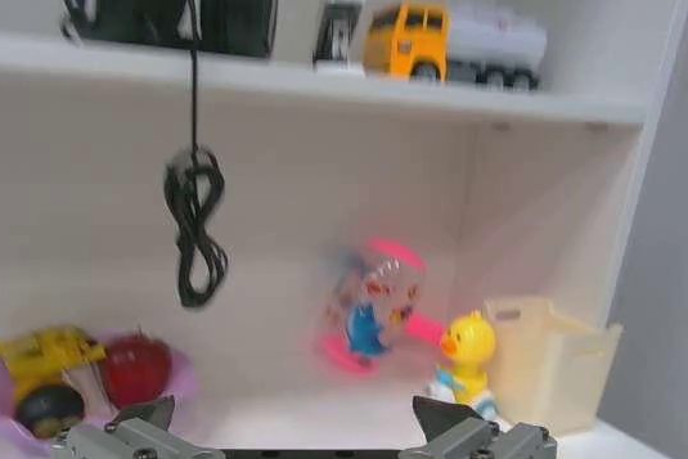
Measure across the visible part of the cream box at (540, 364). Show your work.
Physical size ≈ 12.0 cm
Edge pixels: (495, 350), (605, 385)
Size in the image = √((605 − 495)² + (385 − 350)²) = 115 px
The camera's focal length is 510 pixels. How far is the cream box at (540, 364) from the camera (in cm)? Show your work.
Depth = focal length × physical size ÷ size in the image = 510 × 12.0 ÷ 115 = 53.2 cm
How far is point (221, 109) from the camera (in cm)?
58.2
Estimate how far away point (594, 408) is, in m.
0.55
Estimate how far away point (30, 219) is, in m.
0.55
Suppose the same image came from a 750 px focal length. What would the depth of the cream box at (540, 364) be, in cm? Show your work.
Depth = focal length × physical size ÷ size in the image = 750 × 12.0 ÷ 115 = 78.3 cm
